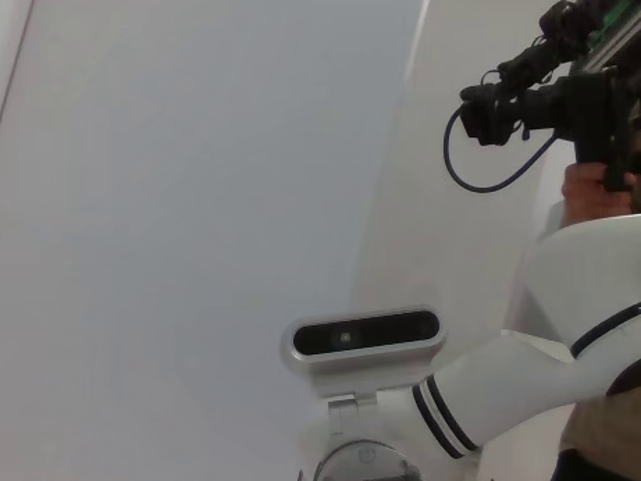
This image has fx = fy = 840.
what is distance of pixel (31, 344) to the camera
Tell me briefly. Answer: 81.5 centimeters, roughly.
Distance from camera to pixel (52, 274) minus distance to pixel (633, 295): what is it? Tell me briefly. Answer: 31.2 centimeters farther.
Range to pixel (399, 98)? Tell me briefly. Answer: Depth: 87.2 centimeters.
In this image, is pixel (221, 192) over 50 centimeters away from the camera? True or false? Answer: True
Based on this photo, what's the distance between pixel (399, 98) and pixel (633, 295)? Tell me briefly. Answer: 41.5 centimeters
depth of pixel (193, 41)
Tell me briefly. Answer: 85.0 centimeters.
